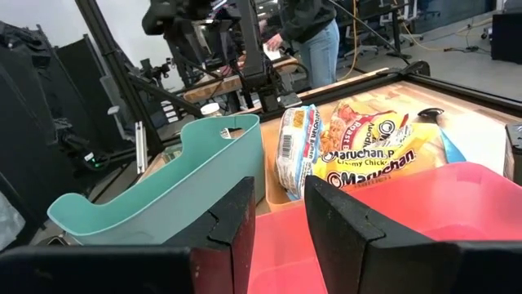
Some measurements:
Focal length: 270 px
Lateral offset direction of the yellow Maruchan ramen packet seen at (395,158) relative to the TCP: left or right? -> Right
How far must the end effector move forward until its tips are level with the yellow Maruchan ramen packet seen at (395,158) in centimeters? Roughly is fine. Spell it out. -> Fifteen centimetres
